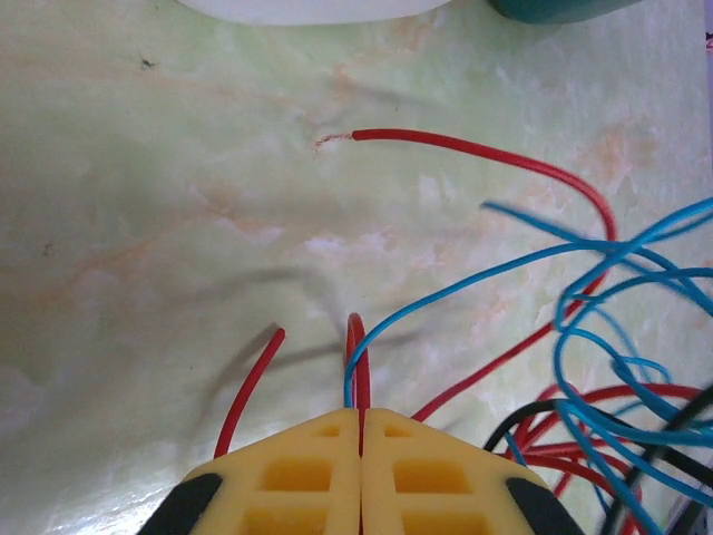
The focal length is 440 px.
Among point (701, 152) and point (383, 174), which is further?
point (701, 152)

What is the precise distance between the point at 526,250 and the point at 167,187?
0.18m

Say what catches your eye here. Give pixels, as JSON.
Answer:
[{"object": "red wire", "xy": [362, 379]}]

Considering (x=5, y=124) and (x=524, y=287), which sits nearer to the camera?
(x=5, y=124)

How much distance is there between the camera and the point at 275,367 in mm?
133

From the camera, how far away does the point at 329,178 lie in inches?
5.82

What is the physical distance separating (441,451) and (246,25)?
12.6 cm

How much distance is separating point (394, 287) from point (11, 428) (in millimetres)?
118

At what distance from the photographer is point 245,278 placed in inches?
5.02

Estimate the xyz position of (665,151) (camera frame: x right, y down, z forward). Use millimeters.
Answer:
(282, -106, 395)

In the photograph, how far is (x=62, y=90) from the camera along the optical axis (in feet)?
0.33

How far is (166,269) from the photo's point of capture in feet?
0.37

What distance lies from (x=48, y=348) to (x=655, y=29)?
1.617 feet

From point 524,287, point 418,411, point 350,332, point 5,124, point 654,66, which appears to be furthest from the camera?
point 654,66

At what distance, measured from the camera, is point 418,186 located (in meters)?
0.18

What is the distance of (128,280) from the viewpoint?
0.11 metres

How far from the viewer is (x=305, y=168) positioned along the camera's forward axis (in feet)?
0.47

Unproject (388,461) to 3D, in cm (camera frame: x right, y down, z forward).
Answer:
(0.5, 3.1, 6.8)
